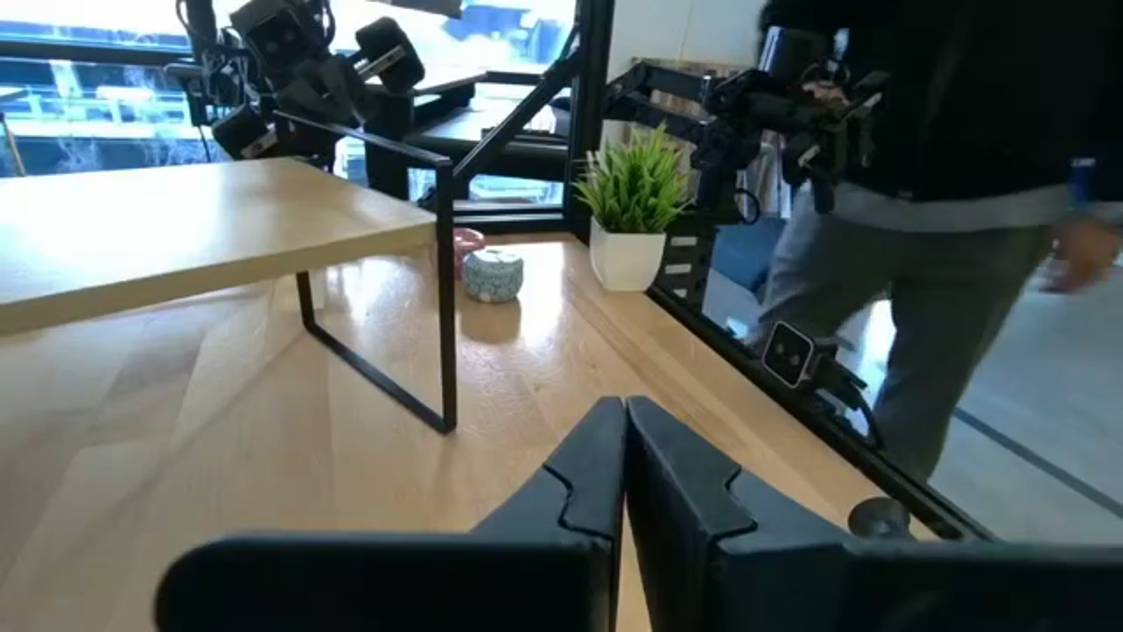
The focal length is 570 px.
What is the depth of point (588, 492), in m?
0.067
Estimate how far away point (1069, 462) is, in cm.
173.0
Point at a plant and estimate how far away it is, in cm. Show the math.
Pixel: (634, 183)
Opposite edges: (589, 206), (680, 172)
Size in the image = sqrt((680 - 589)**2 + (206 - 172)**2) = 97 px
True size ~ 9.7 cm
Depth = focal length * true size / size in the image = 570 * 9.7 / 97 = 57.0 cm
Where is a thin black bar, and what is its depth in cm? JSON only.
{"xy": [944, 518], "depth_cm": 34.4}
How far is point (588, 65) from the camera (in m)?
0.710
